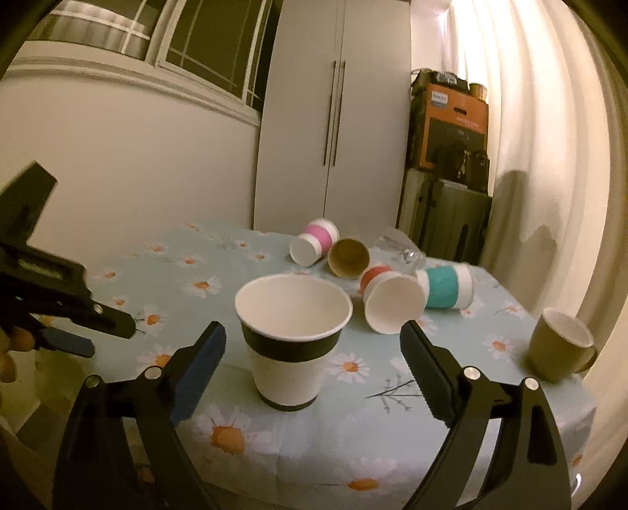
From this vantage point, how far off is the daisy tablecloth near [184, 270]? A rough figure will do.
36 centimetres
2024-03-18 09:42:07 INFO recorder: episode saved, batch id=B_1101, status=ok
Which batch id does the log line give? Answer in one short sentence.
The batch id is B_1101.
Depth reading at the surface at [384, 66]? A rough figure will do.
119 centimetres
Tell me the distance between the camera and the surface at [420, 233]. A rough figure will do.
120 centimetres
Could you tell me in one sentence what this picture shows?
A gripper's two dark jaws are either side of a white and black paper cup on a table with a daisy-patterned cloth, with more cups behind it and a tall pale cabinet in the background.
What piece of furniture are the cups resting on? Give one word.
Table
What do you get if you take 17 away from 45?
It's 28
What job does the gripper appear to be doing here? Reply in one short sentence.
It seems to be reaching for an upright paper cup.
